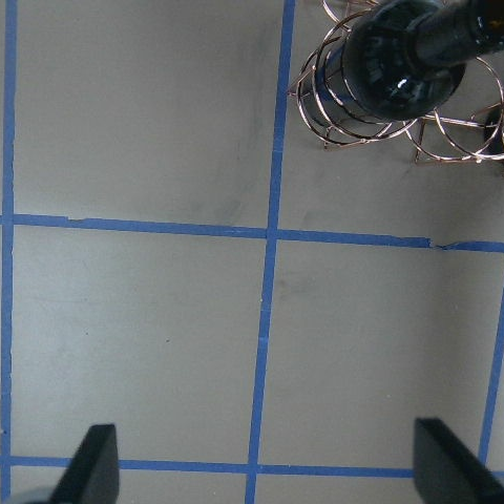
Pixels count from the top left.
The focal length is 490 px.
- From the wrist camera view, how far is the bottle at pixel (399,63) from the fingertips?
- Approx. 0.203 metres
